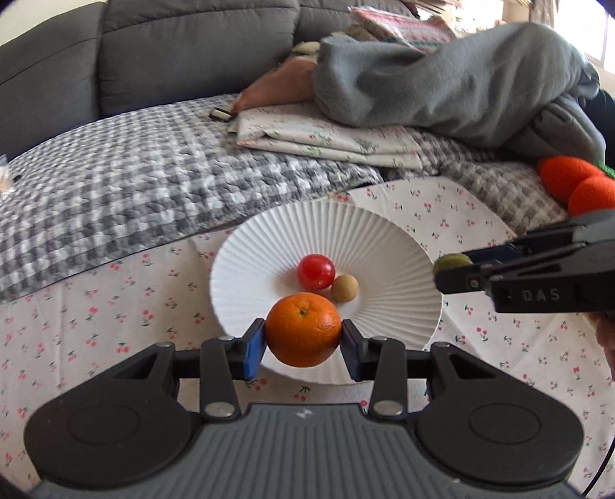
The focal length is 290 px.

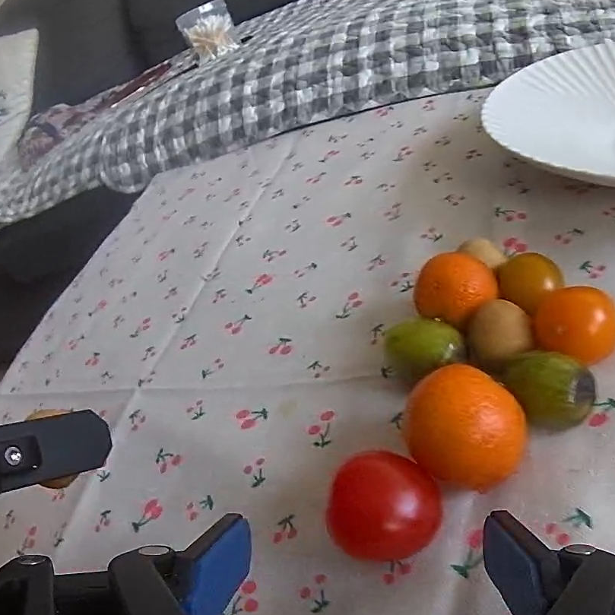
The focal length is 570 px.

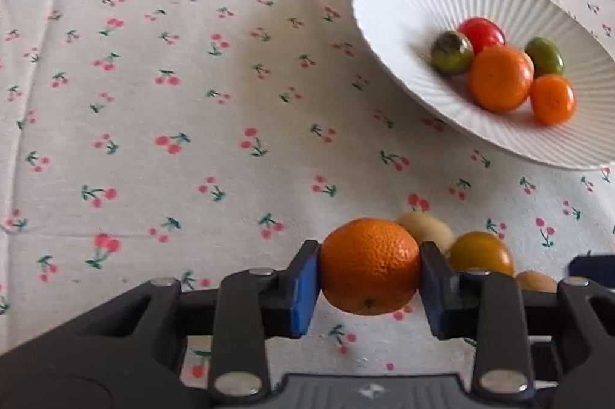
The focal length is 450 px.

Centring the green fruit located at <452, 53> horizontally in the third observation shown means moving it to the left.
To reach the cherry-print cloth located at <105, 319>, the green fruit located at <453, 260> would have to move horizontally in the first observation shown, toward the left.
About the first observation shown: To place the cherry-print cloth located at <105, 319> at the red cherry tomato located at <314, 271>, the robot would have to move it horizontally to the right in the image.
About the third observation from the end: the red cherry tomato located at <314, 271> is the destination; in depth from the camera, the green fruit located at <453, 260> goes farther
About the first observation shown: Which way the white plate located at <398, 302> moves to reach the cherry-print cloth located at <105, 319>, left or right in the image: left.
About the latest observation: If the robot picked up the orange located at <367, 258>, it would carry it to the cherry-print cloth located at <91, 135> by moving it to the left in the frame.
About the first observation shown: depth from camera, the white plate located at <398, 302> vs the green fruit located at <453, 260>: farther
